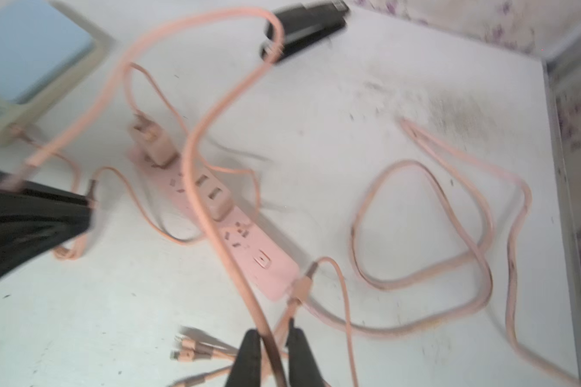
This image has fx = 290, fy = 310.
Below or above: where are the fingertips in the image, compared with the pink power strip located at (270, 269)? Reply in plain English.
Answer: In the image, the fingertips are below the pink power strip located at (270, 269).
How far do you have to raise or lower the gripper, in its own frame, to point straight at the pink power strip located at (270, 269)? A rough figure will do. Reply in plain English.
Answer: The TCP, moving up or down in the tool frame to center on the pink power strip located at (270, 269), needs to go 12 centimeters down.
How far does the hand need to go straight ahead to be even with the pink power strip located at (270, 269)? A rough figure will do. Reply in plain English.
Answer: Ignoring sideways offset, the pink power strip located at (270, 269) is ahead of the fingertips along the gripper's pointing direction by 17 centimeters.
